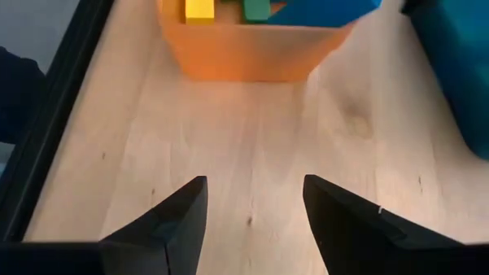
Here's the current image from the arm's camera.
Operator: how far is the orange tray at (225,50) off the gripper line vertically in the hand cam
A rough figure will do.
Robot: 5 cm up
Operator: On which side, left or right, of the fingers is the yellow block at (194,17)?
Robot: left
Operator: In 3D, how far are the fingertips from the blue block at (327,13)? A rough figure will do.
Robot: 12 cm
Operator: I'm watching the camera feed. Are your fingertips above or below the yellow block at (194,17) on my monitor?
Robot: below
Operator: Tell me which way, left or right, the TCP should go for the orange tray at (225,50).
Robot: left
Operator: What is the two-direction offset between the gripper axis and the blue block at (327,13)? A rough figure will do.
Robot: 5 cm right; 7 cm up
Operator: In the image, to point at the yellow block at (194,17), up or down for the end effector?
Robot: up
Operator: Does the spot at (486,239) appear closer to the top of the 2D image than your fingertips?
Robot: no
